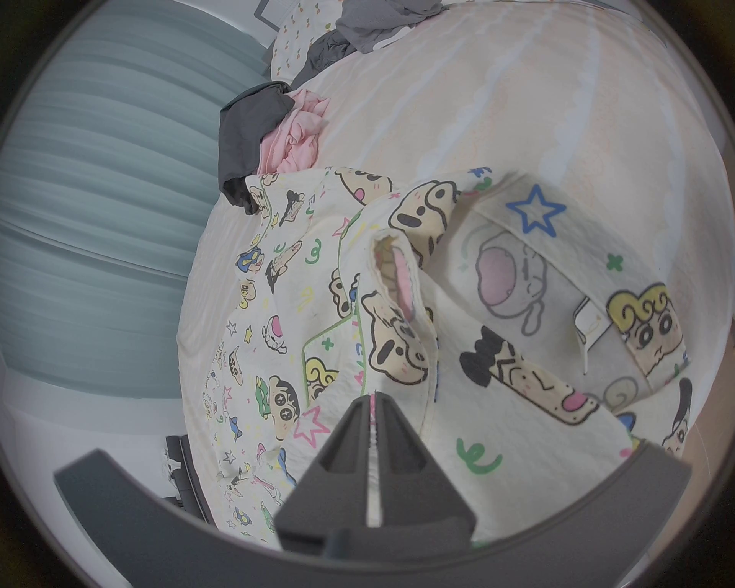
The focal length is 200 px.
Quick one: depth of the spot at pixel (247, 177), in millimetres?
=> 219 millimetres
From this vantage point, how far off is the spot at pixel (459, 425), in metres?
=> 0.070 metres
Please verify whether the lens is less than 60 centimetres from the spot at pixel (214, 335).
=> yes
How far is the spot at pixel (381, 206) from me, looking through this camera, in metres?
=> 0.120 metres
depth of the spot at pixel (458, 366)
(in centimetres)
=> 7.9 centimetres
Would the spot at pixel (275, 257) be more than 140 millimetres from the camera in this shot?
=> yes
